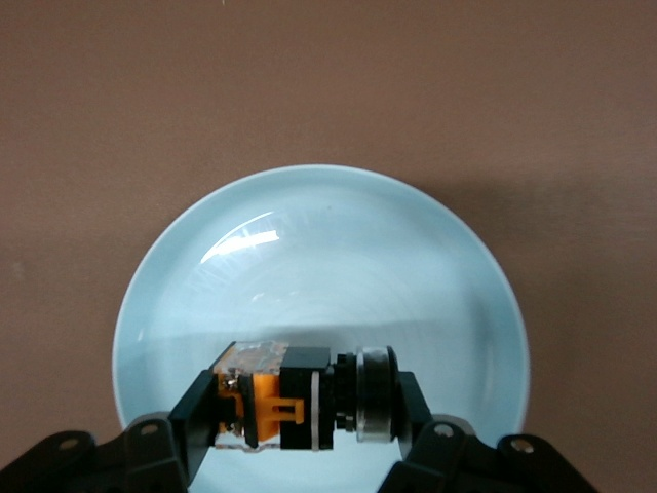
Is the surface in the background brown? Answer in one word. Yes
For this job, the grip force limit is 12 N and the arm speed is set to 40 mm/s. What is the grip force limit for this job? The grip force limit is 12 N.
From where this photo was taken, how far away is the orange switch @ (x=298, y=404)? 13.3 centimetres.
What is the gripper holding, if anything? It is holding a small part with black, orange and clear sections and a silver ring.
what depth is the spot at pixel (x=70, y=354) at 20.2 centimetres.
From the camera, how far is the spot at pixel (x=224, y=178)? 19.4 centimetres.
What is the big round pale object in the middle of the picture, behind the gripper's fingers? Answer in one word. Plate
